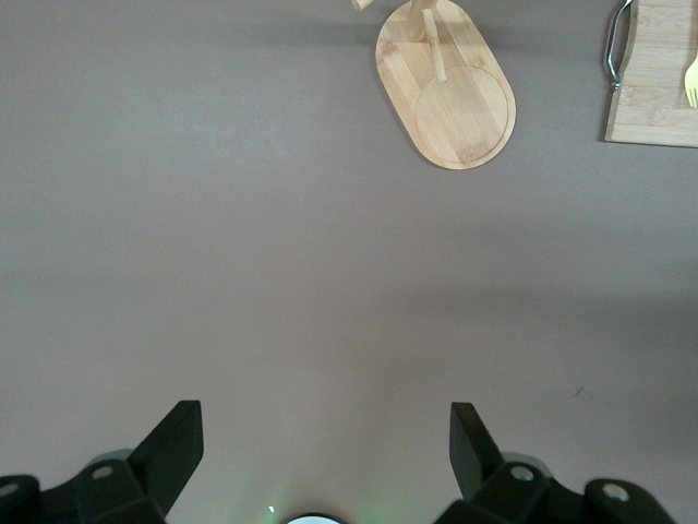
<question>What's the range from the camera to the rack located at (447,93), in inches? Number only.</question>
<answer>21.1</answer>
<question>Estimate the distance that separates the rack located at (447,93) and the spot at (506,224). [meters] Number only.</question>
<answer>0.190</answer>
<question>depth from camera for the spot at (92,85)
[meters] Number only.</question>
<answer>0.558</answer>
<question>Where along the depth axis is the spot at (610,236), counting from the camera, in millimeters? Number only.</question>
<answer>576</answer>
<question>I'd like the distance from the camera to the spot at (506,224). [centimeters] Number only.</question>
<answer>57.8</answer>
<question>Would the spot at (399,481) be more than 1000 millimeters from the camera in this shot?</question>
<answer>Nope</answer>
